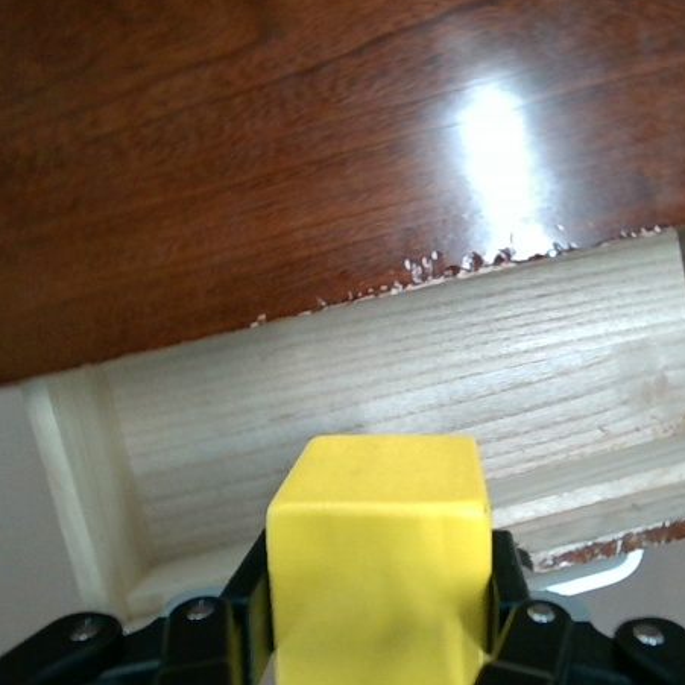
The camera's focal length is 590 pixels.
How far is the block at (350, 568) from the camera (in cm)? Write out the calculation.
True size ≈ 4.9 cm
Opposite edges: (268, 568), (491, 568)
Apparent size = 491 − 268 = 223 px
Distance = focal length × true size / apparent size = 590 × 4.9 / 223 = 13.0 cm
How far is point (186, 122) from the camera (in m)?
0.197
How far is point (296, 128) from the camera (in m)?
0.199
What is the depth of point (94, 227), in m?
0.196
